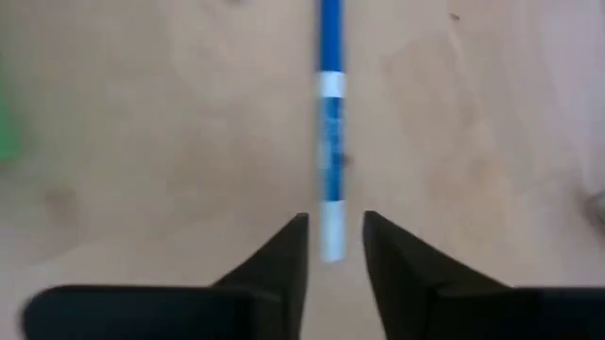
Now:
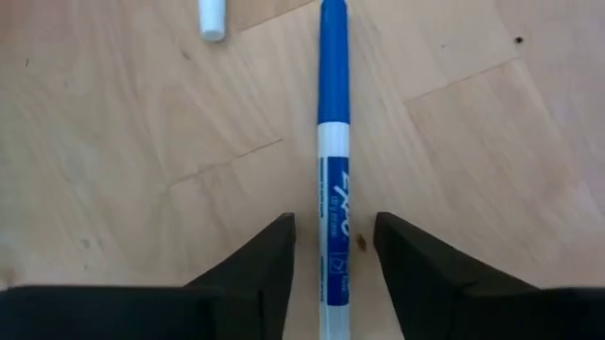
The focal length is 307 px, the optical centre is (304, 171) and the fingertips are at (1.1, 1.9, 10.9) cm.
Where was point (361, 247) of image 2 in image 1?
[352, 162]
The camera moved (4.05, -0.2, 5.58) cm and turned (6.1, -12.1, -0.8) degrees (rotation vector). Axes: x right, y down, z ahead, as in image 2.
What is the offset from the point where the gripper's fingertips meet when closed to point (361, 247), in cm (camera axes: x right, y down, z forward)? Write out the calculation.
In image 1: (352, 162)
Lens distortion: small
With the camera's turn undone = (352, 162) rotated by (-6.1, 12.1, 0.8) degrees = (422, 196)
Disparity in x = 422 − 361 = 61 px
Pixels from centre = 422 − 304 = 118 px
Depth = (focal length × move right − pixels from centre × move ahead) ÷ disparity = (307 × 4.05 − 118 × 5.58) ÷ 61 = (1243.35 − 658.44) ÷ 61 = 584.91 ÷ 61 = 9.6 cm
Right of the camera = (x − centre x) × depth ÷ focal length = (361 − 304) × 9.6 ÷ 307 = 1.8 cm
Down from the camera = (y − centre y) × depth ÷ focal length = (247 − 171) × 9.6 ÷ 307 = 2.4 cm
Offset = (right, down, depth) − fingertips = (1.8, 2.4, 9.6) − (1.1, 1.9, 10.9) = (0.7, 0.5, -1.3) cm
If I closed now, would that point be between the fingertips? yes
